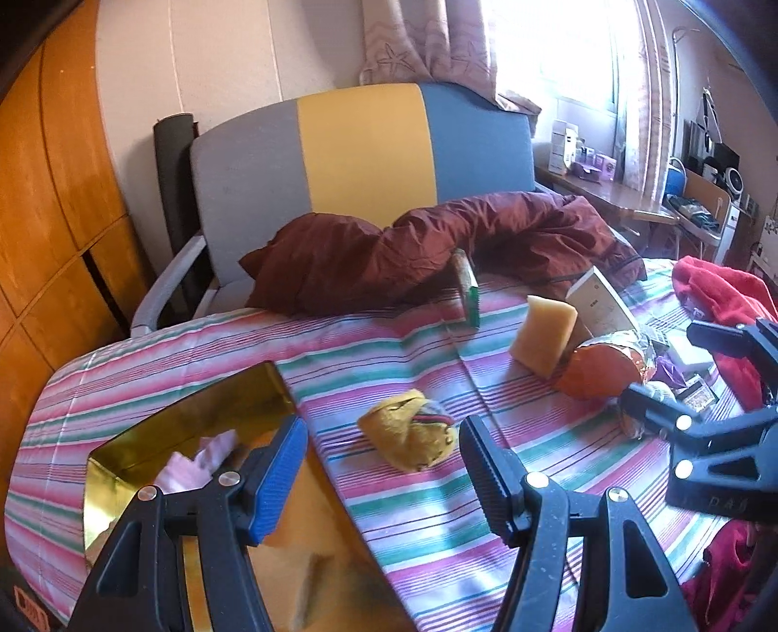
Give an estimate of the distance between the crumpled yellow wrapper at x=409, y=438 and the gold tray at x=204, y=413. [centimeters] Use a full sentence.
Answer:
In the real scene, the crumpled yellow wrapper at x=409, y=438 and the gold tray at x=204, y=413 are separated by 20.9 cm, point to point.
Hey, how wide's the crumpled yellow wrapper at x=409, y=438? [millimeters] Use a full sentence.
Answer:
The crumpled yellow wrapper at x=409, y=438 has a width of 60 mm.
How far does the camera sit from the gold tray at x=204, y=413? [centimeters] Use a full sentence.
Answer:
From the viewpoint of this photo, the gold tray at x=204, y=413 is 26.3 cm away.
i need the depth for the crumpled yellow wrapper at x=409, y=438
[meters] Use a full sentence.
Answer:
The distance from the camera to the crumpled yellow wrapper at x=409, y=438 is 0.215 m.
